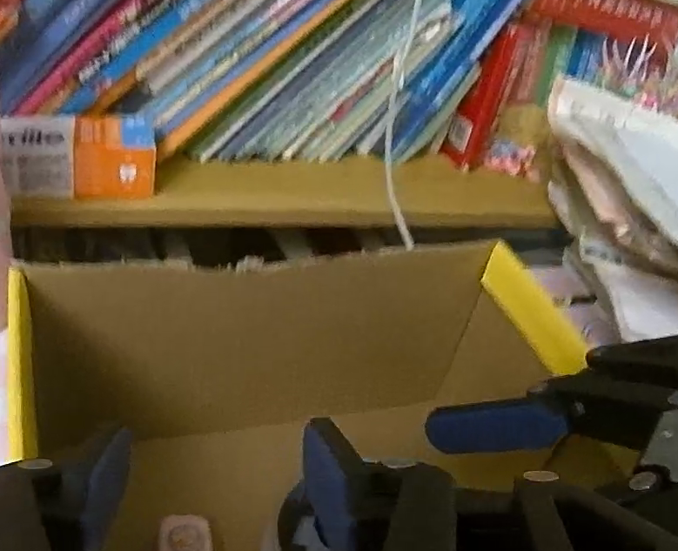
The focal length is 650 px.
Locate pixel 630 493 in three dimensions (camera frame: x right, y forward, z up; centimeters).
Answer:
(7.2, 13.9, -5.1)

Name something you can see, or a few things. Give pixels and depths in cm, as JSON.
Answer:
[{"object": "open cardboard box", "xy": [262, 339], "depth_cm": 30.9}]

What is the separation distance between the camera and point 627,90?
56.9 cm

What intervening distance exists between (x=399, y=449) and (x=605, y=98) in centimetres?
39.3

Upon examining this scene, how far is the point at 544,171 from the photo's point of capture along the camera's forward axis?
0.60 meters

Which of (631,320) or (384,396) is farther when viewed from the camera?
(631,320)

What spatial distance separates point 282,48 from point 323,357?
0.791 feet

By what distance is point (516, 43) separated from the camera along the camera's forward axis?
1.726 feet

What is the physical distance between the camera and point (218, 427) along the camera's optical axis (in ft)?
1.12

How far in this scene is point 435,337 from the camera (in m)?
0.36

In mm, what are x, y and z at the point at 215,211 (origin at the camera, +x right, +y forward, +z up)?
(-88, 459, 46)

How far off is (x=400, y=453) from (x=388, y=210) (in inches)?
8.47

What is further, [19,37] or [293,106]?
[293,106]

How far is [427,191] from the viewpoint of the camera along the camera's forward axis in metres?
0.55

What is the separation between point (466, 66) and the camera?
1.749 feet

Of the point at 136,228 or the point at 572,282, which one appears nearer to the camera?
the point at 136,228

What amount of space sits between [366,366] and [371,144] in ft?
0.86

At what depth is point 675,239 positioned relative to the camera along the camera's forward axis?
0.36 metres
